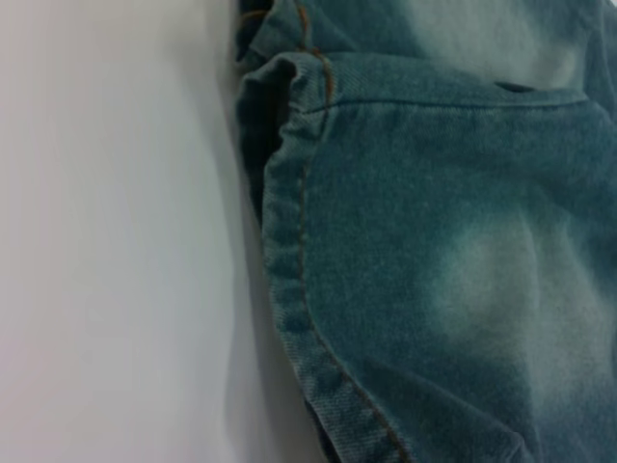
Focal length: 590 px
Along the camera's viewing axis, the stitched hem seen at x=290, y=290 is 18.5 cm out.
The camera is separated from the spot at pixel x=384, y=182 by 22.5 cm.
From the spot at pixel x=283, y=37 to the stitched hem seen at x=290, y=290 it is 8.1 cm.
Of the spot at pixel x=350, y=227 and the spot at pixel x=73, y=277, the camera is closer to the spot at pixel x=73, y=277.
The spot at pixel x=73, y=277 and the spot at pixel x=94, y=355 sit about 2.0 cm from each other.
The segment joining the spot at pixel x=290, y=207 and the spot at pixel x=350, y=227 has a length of 3.1 cm.
